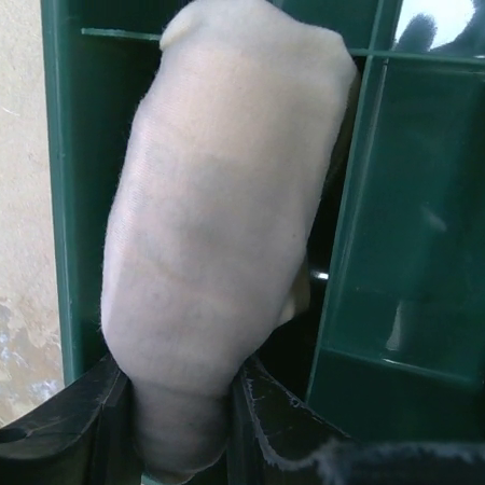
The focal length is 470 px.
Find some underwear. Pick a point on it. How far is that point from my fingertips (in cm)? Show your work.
Where the fingertips would meet: pixel (188, 338), depth ≈ 14.8 cm
Underwear: pixel (223, 216), depth ≈ 9.6 cm
Forward = object depth − fingertip depth = 9.6 − 14.8 = -5.2 cm
Right of the fingertips ≈ 1.0 cm
Down from the fingertips ≈ -3.4 cm
Total distance = √(forward² + right² + down²) = √((-5.2)² + 1.0² + (-3.4)²) = 6.3 cm
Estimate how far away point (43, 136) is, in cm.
20.7
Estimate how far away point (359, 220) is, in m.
0.17
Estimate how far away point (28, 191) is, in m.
0.22
